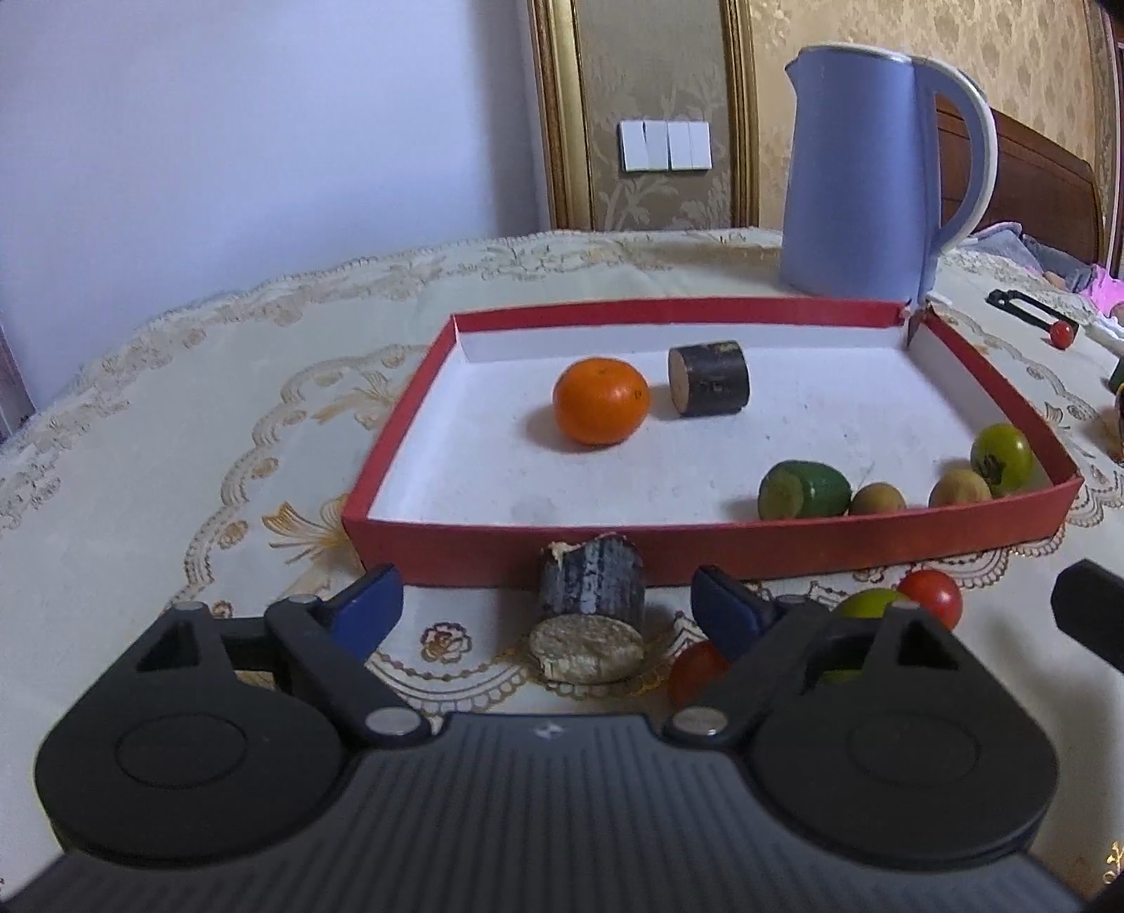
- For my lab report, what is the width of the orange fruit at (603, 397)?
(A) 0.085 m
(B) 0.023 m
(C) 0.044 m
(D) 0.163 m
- C
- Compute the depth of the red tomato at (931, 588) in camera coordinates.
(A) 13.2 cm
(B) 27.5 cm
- A
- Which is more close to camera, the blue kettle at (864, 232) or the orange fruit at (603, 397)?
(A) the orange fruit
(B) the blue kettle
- A
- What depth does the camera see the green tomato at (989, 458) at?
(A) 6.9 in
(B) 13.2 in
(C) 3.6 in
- A
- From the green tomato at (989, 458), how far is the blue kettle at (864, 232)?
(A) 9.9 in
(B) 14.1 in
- A
